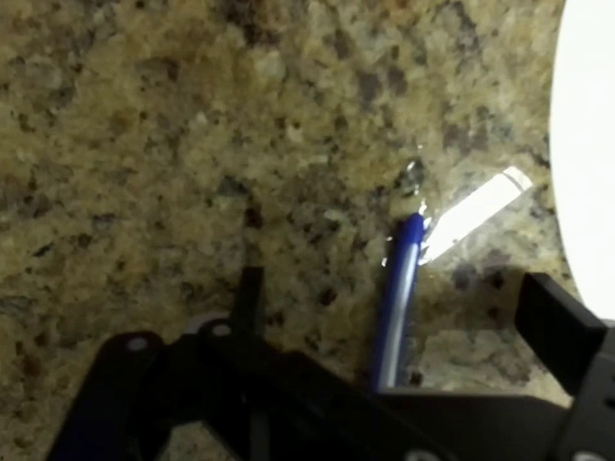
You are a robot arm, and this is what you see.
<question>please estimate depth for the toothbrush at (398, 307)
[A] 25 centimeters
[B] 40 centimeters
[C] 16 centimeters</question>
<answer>C</answer>
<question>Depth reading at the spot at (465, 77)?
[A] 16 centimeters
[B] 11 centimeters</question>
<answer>A</answer>
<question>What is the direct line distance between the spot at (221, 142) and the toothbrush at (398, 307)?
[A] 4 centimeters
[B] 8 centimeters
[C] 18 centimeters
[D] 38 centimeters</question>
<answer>B</answer>
